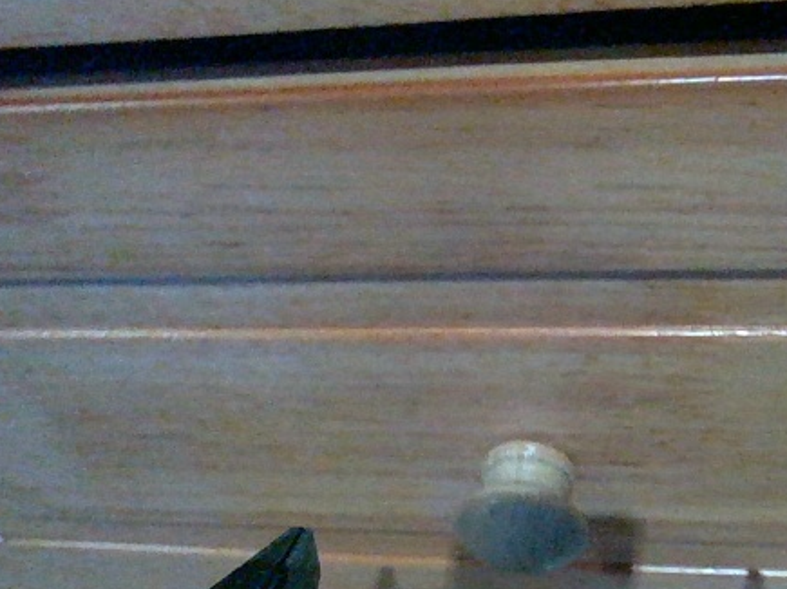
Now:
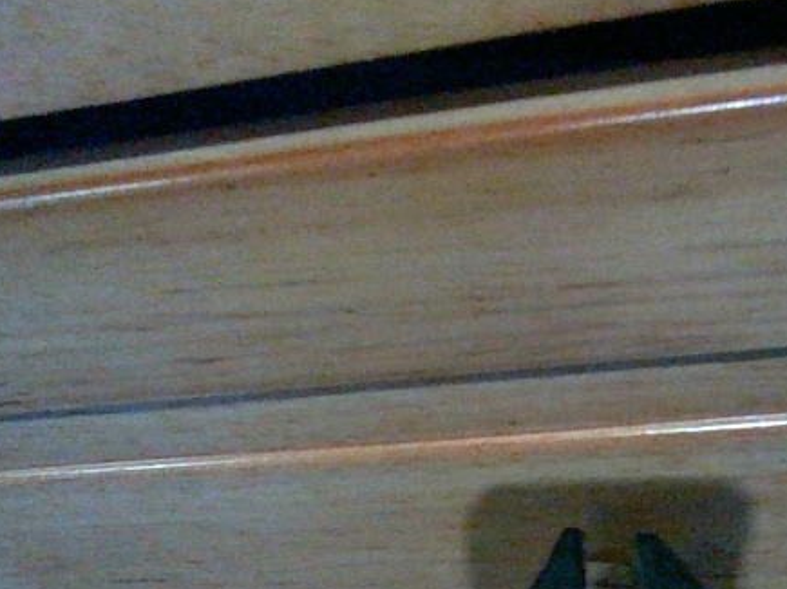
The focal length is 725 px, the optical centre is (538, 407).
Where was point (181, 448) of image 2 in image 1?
[202, 319]
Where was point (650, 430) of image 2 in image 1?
[571, 332]
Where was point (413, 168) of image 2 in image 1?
[403, 107]
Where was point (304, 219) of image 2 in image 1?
[320, 138]
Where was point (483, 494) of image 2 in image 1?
[441, 376]
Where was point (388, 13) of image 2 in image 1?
out of view
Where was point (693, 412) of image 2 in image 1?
[604, 319]
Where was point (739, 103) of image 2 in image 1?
[635, 82]
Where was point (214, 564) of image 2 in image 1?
[217, 425]
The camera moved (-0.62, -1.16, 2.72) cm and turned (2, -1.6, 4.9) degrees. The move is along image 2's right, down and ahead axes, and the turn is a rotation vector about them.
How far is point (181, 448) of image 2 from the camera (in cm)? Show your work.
In image 1: (202, 319)
Lens distortion: small
With the camera's turn undone = (202, 319) rotated by (-2, 1.6, -4.9) degrees = (222, 373)
Shift in y = 373 - 448 = -75 px
Pixels from centre = 373 - 407 = -34 px
Depth = (focal length * move down - pixels from centre * move ahead) / shift = (725 * (-1.16) - (-34) * 2.72) / (-75) = (-841 - (-92.48)) / (-75) = -748.52 / (-75) = 10.0 cm
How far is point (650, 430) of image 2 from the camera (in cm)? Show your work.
In image 1: (571, 332)
Lens distortion: small
With the camera's turn undone = (571, 332) rotated by (-2, 1.6, -4.9) degrees = (586, 354)
Shift in y = 354 - 430 = -76 px
Pixels from centre = 354 - 407 = -53 px
Depth = (focal length * move down - pixels from centre * move ahead) / shift = (725 * (-1.16) - (-53) * 2.72) / (-76) = (-841 - (-144.16)) / (-76) = -696.84 / (-76) = 9.2 cm
